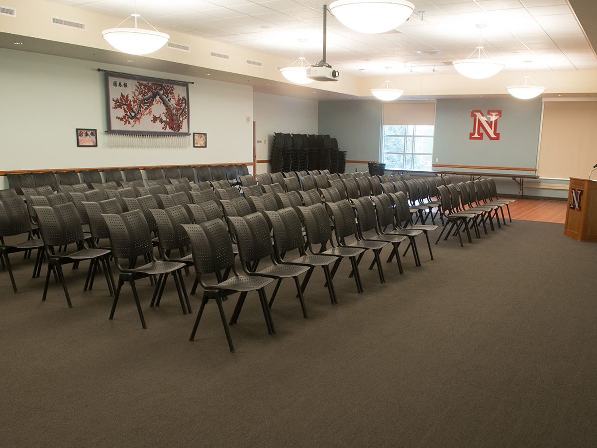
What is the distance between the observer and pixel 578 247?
789cm

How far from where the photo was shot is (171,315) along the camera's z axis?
4.73 metres

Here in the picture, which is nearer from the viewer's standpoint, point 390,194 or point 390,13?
point 390,13

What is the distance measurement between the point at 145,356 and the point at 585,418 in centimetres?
314

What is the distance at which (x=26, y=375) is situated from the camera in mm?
3528

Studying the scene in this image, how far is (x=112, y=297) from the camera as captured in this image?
529 cm

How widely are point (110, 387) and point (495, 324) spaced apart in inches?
131

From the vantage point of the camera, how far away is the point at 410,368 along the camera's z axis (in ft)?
11.6

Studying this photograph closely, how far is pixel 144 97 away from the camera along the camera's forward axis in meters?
11.6

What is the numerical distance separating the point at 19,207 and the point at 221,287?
332cm

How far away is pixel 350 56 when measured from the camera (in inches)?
456

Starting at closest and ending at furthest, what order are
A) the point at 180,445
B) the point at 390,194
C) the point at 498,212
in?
1. the point at 180,445
2. the point at 390,194
3. the point at 498,212

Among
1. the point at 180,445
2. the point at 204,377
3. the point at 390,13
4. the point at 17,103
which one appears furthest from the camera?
the point at 17,103

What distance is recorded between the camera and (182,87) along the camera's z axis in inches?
488

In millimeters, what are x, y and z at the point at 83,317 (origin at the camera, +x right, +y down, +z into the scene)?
(-2023, 886, 4661)

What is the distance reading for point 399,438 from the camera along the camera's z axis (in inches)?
106

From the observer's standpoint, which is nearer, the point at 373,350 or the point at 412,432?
the point at 412,432

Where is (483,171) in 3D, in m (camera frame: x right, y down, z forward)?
(6.24, -1.75, 15.65)

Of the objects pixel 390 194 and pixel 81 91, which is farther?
pixel 81 91

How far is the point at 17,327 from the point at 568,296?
5.64m

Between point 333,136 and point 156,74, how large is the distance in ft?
27.9

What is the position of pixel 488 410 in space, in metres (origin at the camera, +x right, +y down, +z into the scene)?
(1.21, 1.18, 2.95)

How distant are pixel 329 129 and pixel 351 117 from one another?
1.10m
